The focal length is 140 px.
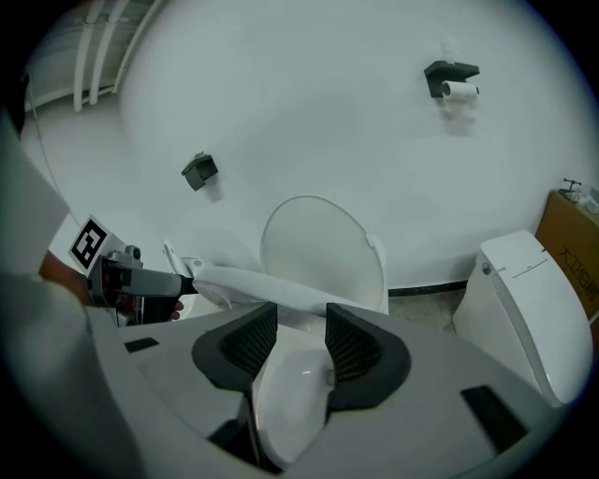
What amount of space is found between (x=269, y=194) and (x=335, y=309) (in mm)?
625

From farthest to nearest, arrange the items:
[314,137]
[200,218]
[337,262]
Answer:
[200,218] > [314,137] > [337,262]

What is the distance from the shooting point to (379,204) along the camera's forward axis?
52.1 cm

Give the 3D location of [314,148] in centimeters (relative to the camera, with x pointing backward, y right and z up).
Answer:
(-47.7, 4.9, 32.0)

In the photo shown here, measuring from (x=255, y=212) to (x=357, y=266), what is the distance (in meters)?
0.589

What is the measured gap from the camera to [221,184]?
689 millimetres

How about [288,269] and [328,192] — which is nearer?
[288,269]

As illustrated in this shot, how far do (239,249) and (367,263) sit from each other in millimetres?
882

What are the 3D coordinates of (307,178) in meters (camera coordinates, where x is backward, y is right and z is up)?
(-0.551, 0.027, 0.228)

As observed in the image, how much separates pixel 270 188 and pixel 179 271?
865 millimetres

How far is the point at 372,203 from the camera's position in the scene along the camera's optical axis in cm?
52.9

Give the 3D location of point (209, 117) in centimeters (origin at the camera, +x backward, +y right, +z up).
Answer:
(-48.4, -43.4, 55.5)

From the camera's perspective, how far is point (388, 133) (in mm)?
368

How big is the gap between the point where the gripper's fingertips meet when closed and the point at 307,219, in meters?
0.234

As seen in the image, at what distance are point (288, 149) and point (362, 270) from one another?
50.0cm

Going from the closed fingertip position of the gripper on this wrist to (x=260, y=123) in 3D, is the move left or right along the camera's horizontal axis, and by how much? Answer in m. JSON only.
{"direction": "left", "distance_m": 0.153}

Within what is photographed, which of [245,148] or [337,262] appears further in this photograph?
[245,148]

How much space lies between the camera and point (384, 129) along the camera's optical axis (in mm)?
367

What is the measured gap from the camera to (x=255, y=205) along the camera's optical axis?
0.701m

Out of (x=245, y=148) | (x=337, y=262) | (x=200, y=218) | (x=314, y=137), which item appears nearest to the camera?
(x=337, y=262)

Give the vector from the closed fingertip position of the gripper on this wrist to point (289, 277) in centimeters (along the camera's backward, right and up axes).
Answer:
(-30.2, -2.6, -7.5)

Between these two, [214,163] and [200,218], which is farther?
[200,218]

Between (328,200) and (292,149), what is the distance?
0.347 meters

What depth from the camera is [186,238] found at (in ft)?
3.725

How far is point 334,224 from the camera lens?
0.992 ft

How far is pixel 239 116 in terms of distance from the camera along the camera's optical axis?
0.463 metres

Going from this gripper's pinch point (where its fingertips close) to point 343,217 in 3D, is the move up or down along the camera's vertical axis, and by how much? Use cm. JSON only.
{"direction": "up", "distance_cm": 8.9}
